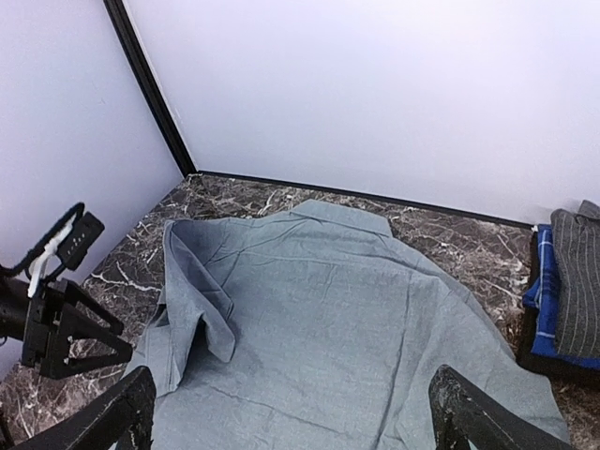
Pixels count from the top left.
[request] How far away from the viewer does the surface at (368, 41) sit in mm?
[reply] Somewhere near 386 millimeters.
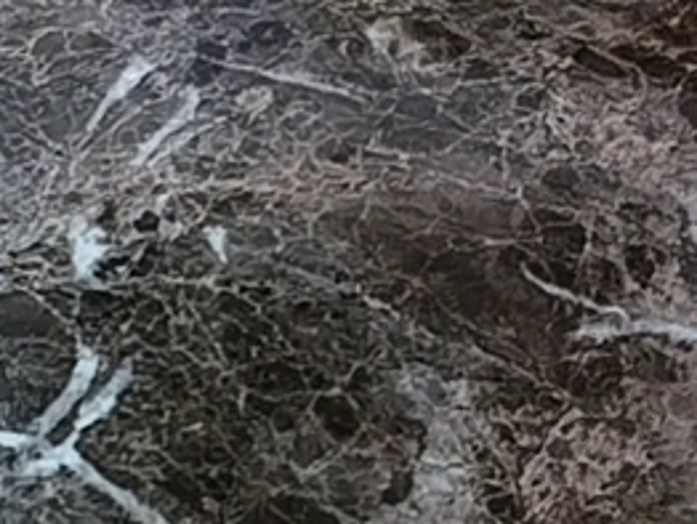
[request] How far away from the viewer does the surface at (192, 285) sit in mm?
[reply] Somewhere near 203 millimeters.
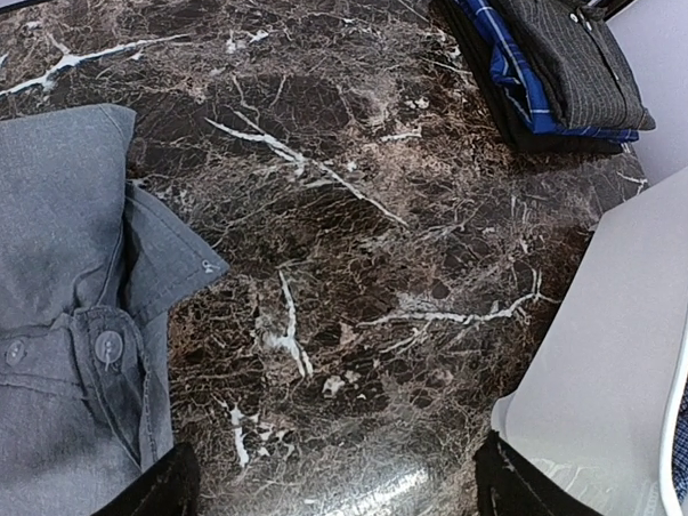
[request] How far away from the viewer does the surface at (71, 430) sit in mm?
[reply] Somewhere near 104 millimeters.
